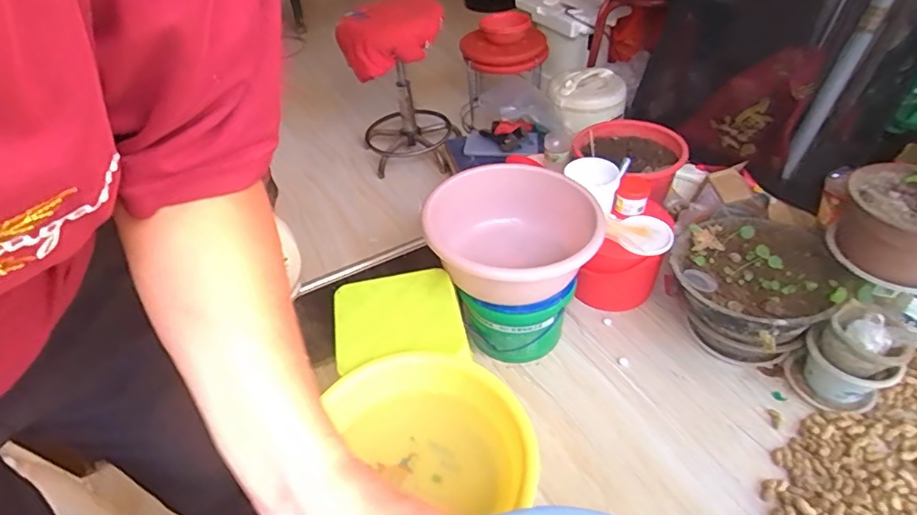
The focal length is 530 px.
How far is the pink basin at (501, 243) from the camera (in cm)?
114.3
